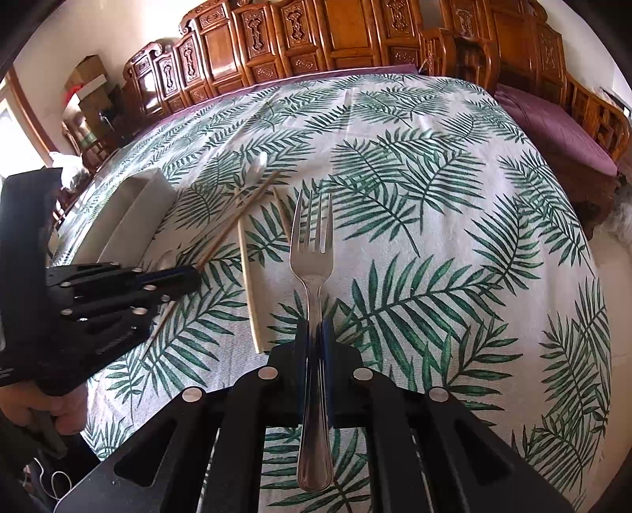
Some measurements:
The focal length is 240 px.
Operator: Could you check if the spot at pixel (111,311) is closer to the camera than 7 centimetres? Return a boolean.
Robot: False
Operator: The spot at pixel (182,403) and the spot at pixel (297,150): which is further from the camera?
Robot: spot at pixel (297,150)
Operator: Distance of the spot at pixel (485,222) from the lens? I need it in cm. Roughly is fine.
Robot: 18
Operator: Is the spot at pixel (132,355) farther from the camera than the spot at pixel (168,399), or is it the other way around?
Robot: spot at pixel (132,355)
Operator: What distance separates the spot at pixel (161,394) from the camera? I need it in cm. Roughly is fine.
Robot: 16
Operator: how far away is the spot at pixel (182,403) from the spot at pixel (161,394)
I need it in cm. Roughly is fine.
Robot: 14
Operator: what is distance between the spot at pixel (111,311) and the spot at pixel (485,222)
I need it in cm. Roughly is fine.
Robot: 28
